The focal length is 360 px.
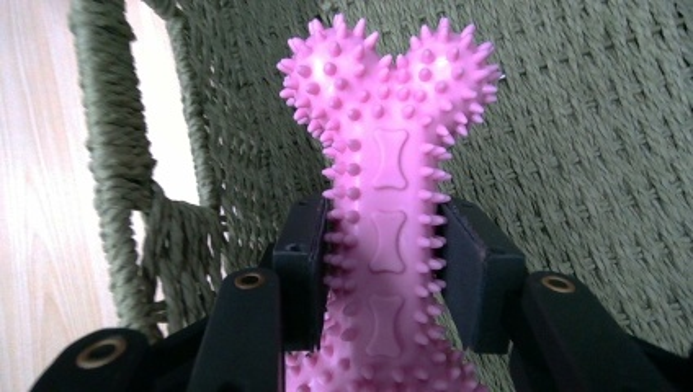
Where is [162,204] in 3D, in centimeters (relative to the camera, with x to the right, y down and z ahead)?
(-5.2, 0.3, 10.1)

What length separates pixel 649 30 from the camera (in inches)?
6.83

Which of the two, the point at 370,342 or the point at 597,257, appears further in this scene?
the point at 597,257

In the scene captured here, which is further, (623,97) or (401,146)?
(623,97)

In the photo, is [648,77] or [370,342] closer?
[370,342]

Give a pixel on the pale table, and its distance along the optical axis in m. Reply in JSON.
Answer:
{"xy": [31, 203], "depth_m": 0.241}

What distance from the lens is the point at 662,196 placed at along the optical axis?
16.6 cm

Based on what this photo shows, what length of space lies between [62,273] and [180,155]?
4.40 inches

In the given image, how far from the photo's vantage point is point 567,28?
18.2cm

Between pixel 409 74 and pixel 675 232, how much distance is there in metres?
0.17

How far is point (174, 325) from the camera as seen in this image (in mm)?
87

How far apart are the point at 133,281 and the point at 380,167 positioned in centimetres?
6.5

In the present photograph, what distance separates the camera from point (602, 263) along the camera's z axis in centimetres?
16.8

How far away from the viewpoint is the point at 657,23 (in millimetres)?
174

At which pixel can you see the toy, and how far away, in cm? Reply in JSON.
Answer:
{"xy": [391, 164], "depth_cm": 7.7}

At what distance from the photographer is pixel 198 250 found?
0.376ft

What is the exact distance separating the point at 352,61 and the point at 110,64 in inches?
2.67

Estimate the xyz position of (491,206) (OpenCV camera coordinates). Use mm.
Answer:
(74, 6, 180)

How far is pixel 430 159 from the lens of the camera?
3.05 inches
